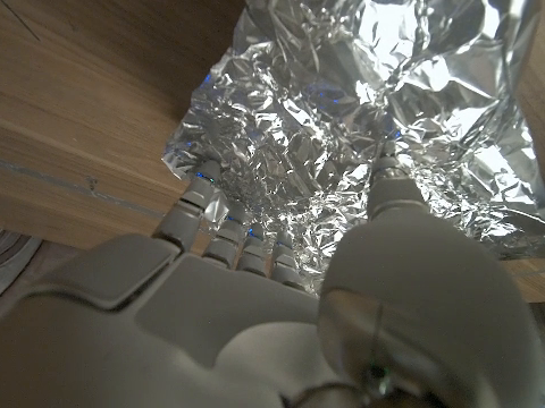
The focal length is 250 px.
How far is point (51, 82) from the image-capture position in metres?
0.187

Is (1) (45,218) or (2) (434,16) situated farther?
(1) (45,218)

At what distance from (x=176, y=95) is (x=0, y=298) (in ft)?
1.644

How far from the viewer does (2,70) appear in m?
0.181

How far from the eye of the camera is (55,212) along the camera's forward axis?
36.2 centimetres

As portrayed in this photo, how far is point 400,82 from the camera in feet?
0.340

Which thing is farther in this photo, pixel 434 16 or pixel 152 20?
pixel 152 20

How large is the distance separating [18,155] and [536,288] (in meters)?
0.845

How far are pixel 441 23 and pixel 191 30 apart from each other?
13.1 cm

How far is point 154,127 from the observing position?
0.716ft

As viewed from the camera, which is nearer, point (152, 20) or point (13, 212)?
point (152, 20)

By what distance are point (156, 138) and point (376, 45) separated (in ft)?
0.641

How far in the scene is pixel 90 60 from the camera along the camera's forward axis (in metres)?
0.172

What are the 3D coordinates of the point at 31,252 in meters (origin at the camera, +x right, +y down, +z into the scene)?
(-0.445, 0.083, 0.459)

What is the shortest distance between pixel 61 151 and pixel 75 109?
6.8 cm

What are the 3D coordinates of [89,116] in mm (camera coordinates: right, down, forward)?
(-153, -67, 211)

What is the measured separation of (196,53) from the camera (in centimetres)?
16.6

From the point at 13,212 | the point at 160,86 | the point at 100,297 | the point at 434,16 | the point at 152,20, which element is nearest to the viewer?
the point at 100,297

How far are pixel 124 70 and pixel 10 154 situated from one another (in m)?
0.188

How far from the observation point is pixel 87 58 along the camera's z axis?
0.560 feet

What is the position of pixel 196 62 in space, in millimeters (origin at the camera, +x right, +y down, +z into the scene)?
(-50, -87, 171)

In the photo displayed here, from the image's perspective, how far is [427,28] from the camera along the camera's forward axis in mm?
96

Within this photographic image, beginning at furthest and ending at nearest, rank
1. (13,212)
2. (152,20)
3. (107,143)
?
(13,212), (107,143), (152,20)
